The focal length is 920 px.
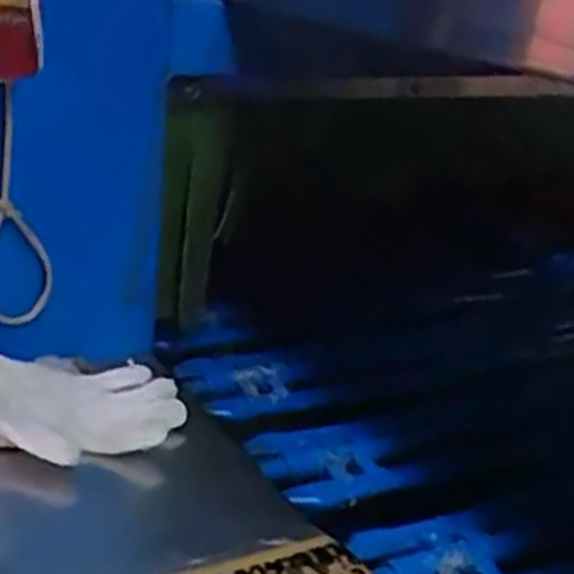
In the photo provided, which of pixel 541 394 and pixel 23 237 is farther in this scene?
pixel 541 394

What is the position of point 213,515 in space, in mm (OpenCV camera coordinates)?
(-54, 168, 674)

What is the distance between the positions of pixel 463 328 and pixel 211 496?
43.5 centimetres

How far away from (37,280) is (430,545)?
1.172ft

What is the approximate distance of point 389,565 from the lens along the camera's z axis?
610 mm

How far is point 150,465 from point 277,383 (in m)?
0.21

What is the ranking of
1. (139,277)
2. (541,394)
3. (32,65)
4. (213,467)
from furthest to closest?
(541,394)
(139,277)
(213,467)
(32,65)

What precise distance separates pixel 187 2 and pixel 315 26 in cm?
10.8

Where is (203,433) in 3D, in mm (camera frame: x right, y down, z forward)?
(-62, 109, 684)

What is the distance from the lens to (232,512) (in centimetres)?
67.0

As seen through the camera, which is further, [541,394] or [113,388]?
[541,394]

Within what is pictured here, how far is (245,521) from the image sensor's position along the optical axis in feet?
2.19

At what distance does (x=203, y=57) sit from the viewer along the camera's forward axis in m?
0.74

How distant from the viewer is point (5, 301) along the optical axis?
72.1 cm

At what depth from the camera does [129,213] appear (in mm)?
808

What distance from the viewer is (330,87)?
82.1 centimetres

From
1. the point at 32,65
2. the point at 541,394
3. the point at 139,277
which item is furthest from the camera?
the point at 541,394

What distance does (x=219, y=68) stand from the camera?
0.74 metres

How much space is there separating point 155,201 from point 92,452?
9.60 inches

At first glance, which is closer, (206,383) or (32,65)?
(32,65)

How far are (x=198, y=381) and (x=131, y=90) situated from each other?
0.26m

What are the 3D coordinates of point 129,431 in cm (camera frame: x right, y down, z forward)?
(-11.3, 10.4, 65.6)

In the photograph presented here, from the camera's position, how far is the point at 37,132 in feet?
2.67
